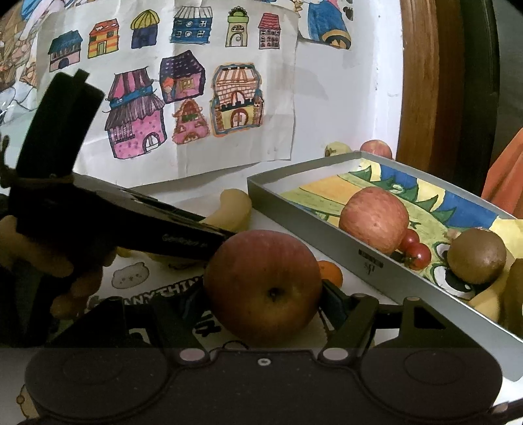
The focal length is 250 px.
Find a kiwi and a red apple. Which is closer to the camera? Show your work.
Kiwi: at (467, 260), depth ~ 15.1 cm
Red apple: at (262, 280), depth ~ 10.7 cm
Compare the depths: 10.7 < 15.1
Closer to the camera: red apple
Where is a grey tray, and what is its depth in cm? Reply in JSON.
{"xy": [393, 279], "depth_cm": 15.9}
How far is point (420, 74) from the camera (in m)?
0.32
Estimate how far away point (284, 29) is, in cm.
28.0
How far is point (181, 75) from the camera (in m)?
0.25
